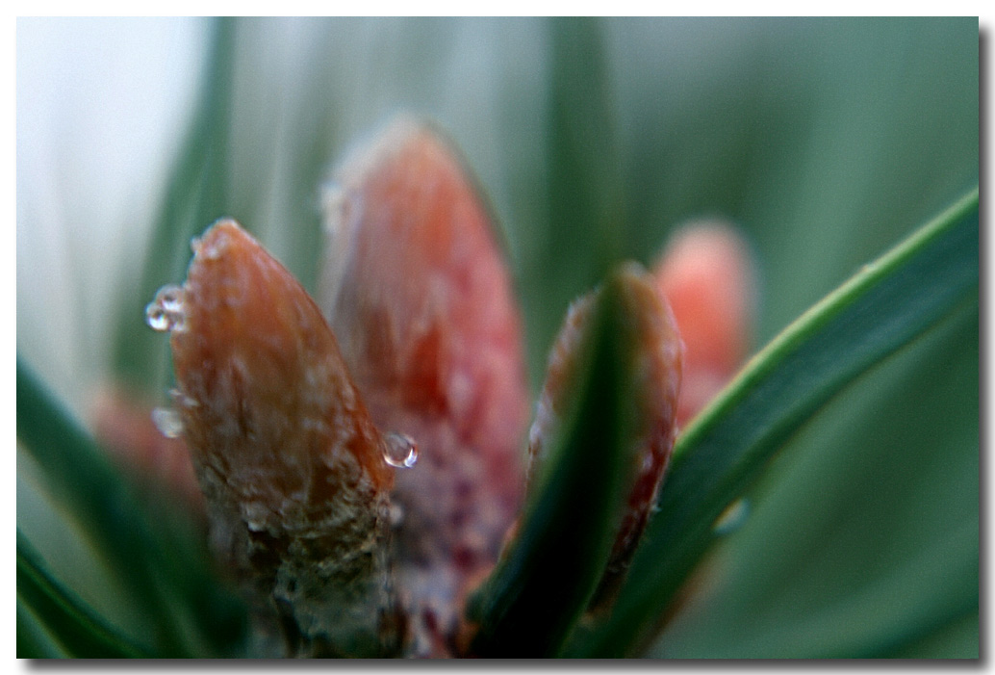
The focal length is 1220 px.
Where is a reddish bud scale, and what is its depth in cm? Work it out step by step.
Location: (429, 354)
Edge pixels: (397, 123), (452, 629)
Size in pixels = √((452 − 397)² + (629 − 123)²) = 509 px
Physical size ≈ 1.4 cm
Depth = focal length × physical size / size in pixels = 1220 × 1.4 / 509 = 3.4 cm
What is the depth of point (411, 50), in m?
0.05
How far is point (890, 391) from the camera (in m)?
0.05
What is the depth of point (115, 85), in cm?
4.6
